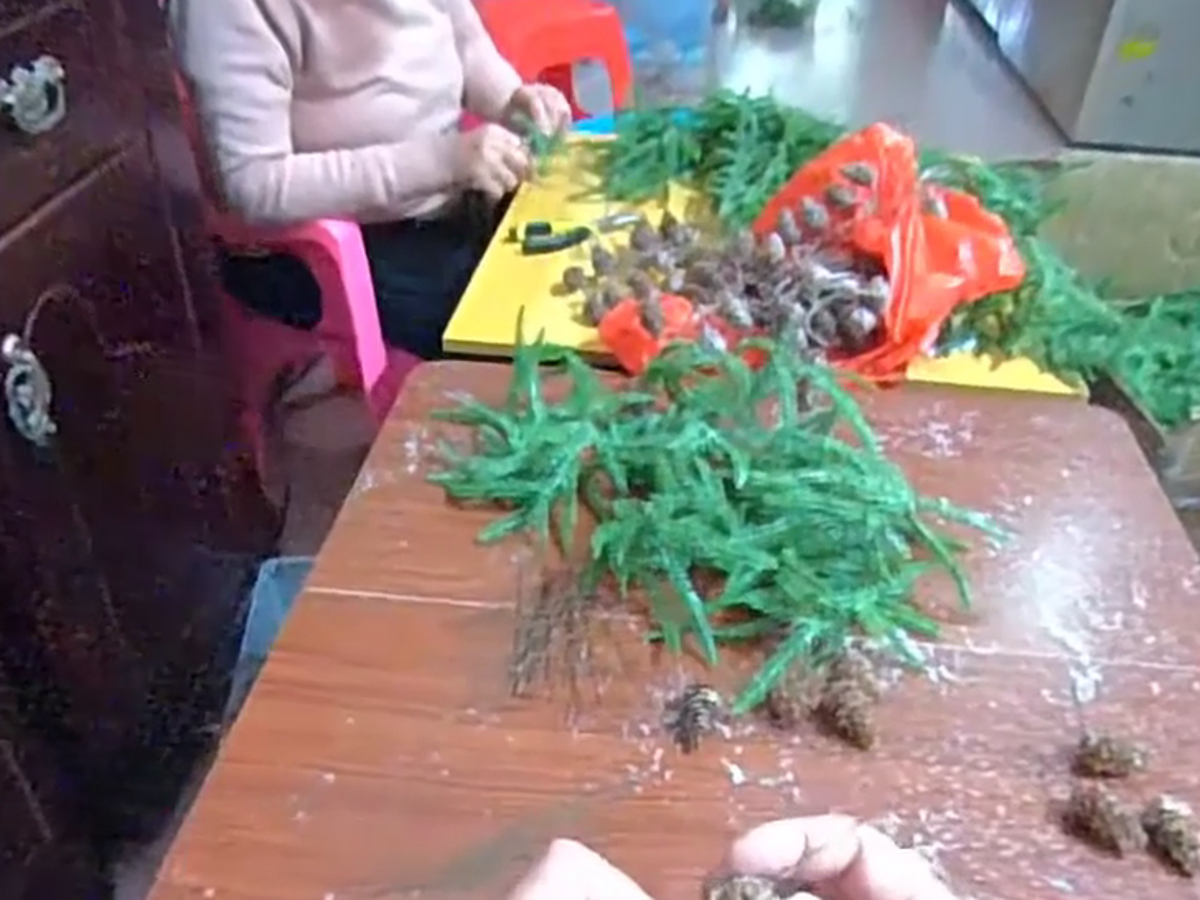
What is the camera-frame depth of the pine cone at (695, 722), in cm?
56.7
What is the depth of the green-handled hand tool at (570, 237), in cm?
112.5
